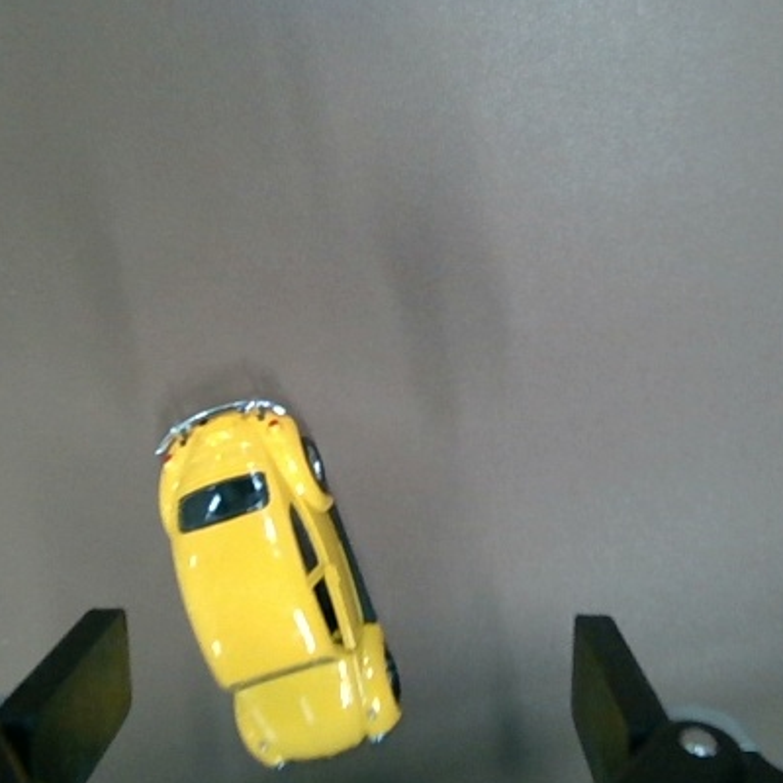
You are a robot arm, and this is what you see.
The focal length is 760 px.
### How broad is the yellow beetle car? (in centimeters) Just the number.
5.0

